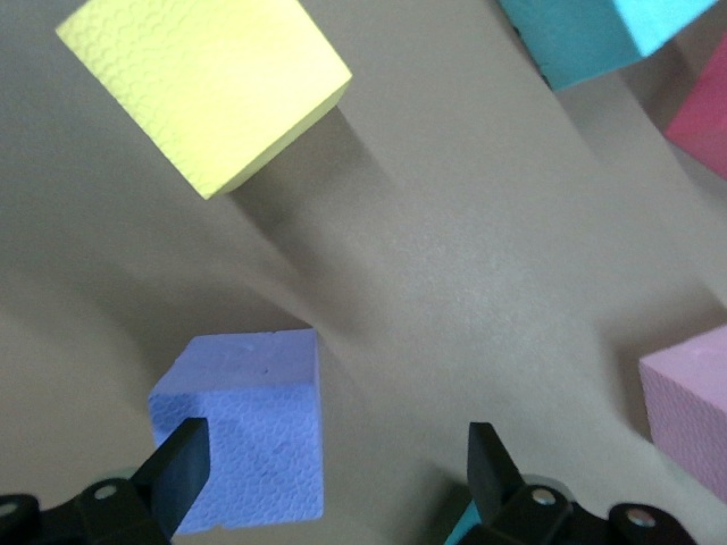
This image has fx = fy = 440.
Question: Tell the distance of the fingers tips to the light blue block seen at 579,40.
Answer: 7.1 in

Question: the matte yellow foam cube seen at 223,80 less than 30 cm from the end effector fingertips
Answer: Yep

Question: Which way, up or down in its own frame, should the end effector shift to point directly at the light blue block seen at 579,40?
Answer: Up

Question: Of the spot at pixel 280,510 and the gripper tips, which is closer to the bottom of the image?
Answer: The spot at pixel 280,510

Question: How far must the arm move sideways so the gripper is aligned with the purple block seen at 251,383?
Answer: Left 1.2 in

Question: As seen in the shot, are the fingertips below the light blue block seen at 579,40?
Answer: Yep

